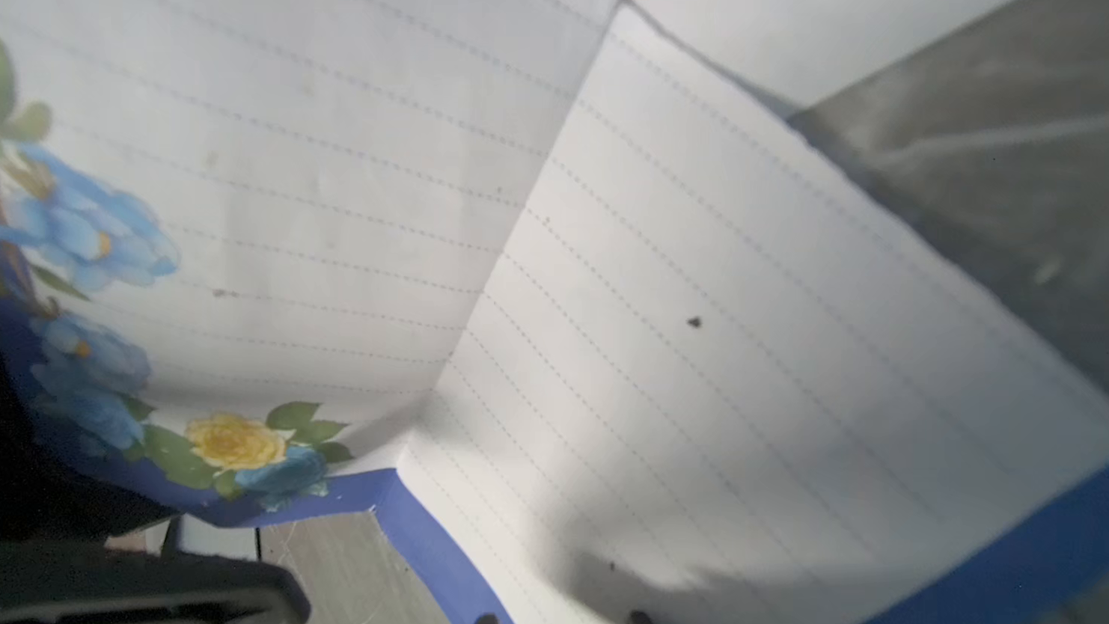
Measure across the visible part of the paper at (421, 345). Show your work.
Actual size: about 12.2 cm
Edges: (286, 520), (662, 36)
Size in the image = sqrt((662 - 286)^2 + (520 - 36)^2) = 613 px
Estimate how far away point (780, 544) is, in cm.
7.9
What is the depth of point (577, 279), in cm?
8.6
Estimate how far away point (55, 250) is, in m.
0.069
